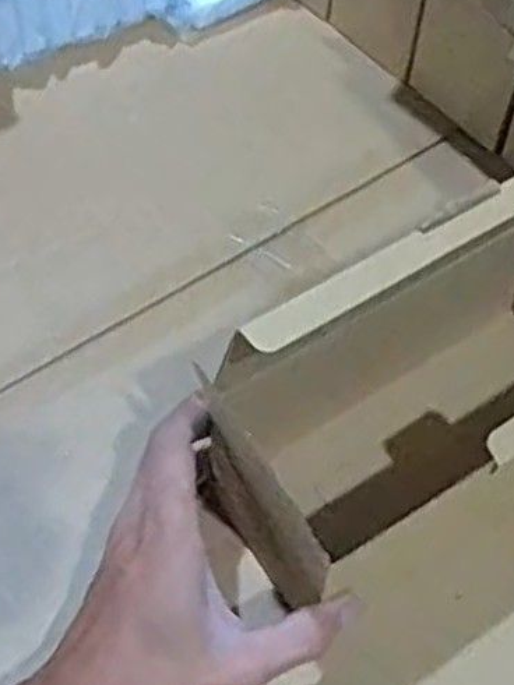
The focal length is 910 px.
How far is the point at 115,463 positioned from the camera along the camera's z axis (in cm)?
50.0

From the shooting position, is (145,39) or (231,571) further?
(145,39)

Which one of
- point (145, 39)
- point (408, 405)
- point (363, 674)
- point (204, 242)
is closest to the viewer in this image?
point (363, 674)

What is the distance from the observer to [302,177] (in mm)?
626

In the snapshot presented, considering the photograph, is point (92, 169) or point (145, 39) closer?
point (92, 169)

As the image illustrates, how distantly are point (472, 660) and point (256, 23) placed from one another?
49.4cm

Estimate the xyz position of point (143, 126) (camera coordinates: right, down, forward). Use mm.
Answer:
(-84, -160, 657)

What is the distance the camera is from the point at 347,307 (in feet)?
1.129

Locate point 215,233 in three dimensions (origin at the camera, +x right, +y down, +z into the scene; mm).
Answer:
(-27, -72, 593)

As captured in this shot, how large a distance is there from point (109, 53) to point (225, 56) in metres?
0.093

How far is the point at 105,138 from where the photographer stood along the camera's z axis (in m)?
0.647

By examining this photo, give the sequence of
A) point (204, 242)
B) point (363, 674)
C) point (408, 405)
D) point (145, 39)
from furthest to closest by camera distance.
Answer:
point (145, 39)
point (204, 242)
point (408, 405)
point (363, 674)

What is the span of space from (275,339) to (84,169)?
347 mm

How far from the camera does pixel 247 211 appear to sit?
605mm

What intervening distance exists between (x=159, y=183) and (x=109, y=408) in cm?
18.1

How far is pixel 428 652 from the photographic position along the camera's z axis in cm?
45.4

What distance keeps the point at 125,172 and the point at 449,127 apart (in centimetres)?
23.8

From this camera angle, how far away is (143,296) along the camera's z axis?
0.566 meters

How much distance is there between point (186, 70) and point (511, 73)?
0.809 ft

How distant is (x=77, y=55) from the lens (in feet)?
2.283

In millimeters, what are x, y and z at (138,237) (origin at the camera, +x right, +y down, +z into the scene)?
(-78, -70, 595)

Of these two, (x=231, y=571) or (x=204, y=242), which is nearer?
(x=231, y=571)

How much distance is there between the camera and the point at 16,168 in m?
0.632
